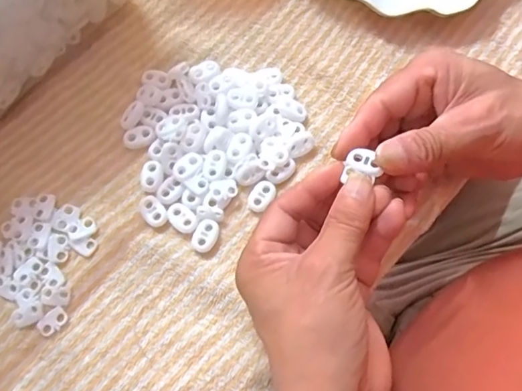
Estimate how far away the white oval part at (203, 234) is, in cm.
30.9
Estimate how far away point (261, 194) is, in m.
0.315
